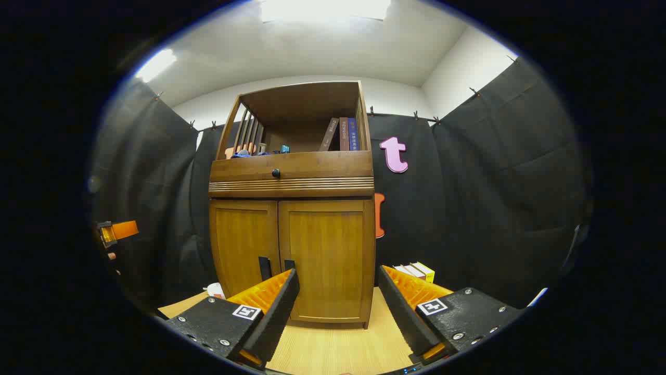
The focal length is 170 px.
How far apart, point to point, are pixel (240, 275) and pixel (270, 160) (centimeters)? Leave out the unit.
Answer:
46.6
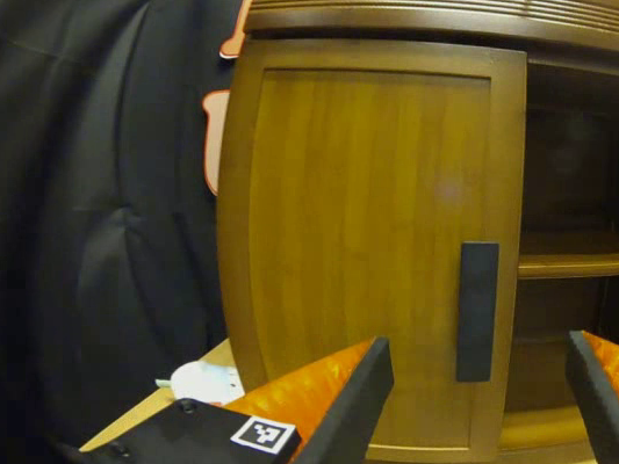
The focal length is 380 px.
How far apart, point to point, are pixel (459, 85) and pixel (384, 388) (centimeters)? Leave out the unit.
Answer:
26.1
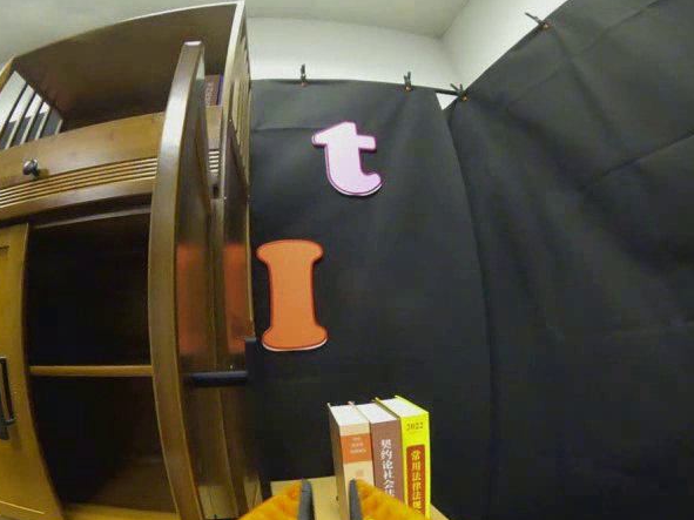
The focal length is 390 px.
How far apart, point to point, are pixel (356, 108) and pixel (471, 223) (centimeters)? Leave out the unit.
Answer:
60.7
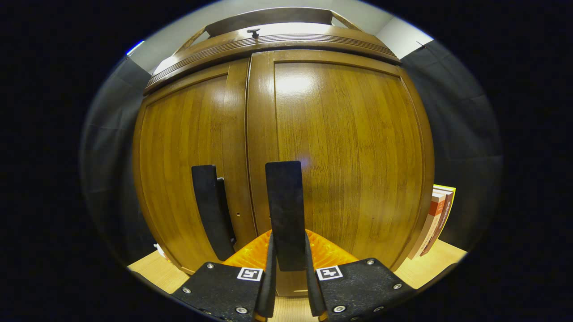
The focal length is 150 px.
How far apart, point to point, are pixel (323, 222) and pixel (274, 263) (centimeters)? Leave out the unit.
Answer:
9.4
